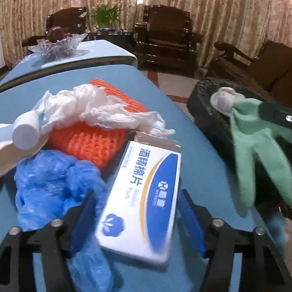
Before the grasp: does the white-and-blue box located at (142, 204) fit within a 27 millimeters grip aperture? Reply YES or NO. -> NO.
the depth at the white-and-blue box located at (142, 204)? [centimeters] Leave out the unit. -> 11.2
